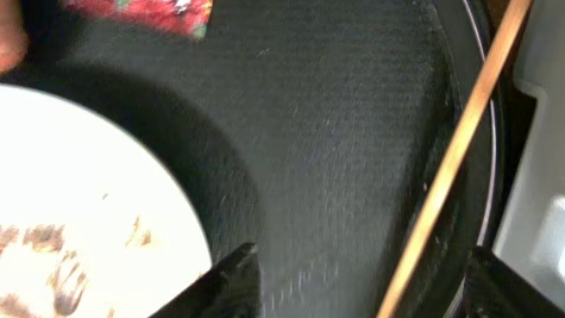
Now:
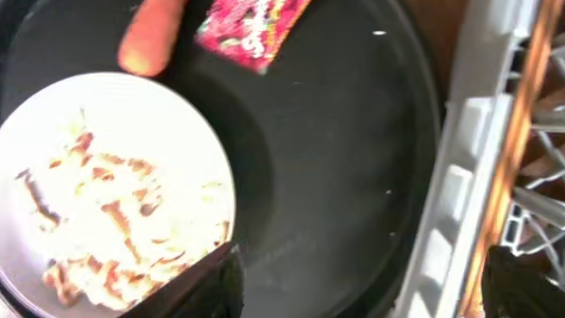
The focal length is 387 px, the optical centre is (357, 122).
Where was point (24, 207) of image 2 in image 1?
out of view
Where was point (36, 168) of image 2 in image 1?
out of view
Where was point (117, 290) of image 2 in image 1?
out of view
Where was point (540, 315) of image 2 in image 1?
on the gripper
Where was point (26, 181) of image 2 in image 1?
out of view
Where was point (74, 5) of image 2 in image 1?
out of view
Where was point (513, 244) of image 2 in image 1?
out of view
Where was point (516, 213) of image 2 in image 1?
out of view
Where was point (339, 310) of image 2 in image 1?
out of view
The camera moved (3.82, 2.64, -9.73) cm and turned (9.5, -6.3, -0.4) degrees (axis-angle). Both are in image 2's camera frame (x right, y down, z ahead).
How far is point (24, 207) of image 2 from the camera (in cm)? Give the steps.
Same point in image 1: out of view, so can't triangulate
Estimated depth ≈ 29.1 cm
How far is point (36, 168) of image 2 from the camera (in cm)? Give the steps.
Same point in image 1: out of view, so can't triangulate
Estimated depth ≈ 29.0 cm
